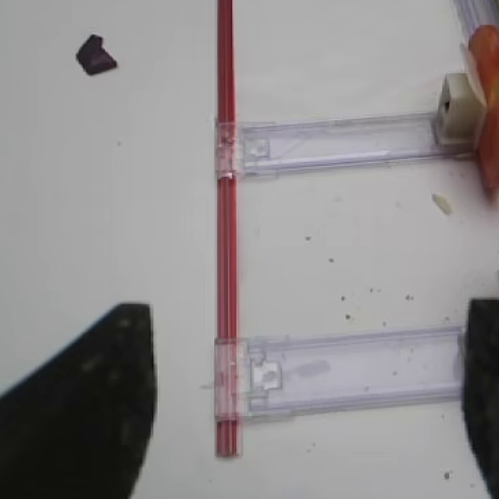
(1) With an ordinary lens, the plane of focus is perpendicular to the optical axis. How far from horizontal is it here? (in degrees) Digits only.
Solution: 29
